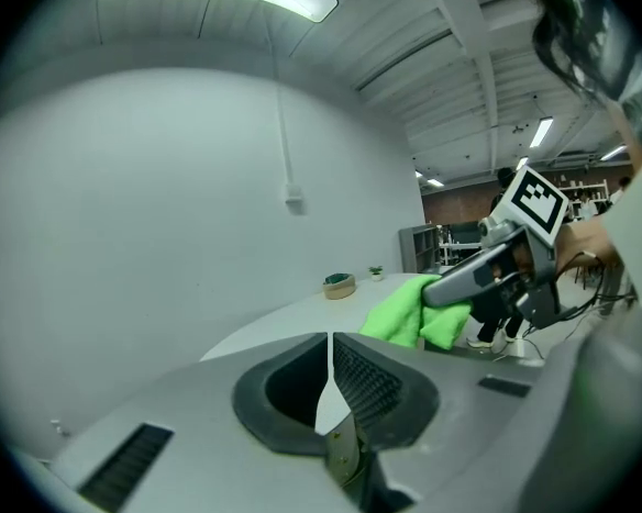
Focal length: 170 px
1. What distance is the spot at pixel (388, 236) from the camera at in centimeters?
144.3 centimeters
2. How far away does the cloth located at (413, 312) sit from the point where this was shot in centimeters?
15.6 centimeters
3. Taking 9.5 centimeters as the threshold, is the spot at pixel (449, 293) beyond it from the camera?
yes
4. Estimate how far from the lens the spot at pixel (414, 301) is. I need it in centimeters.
15.8 centimeters
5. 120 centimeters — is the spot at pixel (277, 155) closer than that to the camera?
yes
